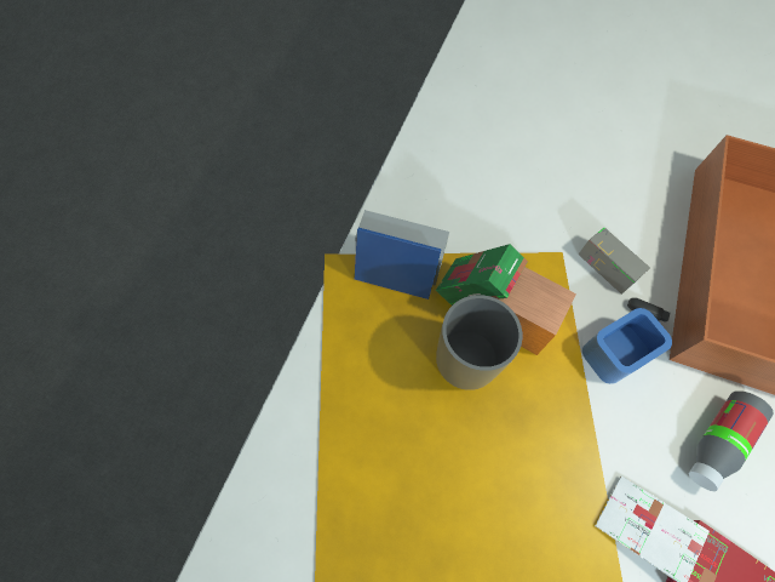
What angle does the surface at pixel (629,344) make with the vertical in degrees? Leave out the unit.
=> 90
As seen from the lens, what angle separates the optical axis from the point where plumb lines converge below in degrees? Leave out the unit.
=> 25
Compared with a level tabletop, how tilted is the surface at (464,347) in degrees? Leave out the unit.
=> 0
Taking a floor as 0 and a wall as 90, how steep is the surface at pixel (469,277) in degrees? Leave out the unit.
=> 58
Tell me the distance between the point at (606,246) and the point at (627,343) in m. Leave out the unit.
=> 0.13
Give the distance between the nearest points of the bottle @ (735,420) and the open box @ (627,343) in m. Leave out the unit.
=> 0.09
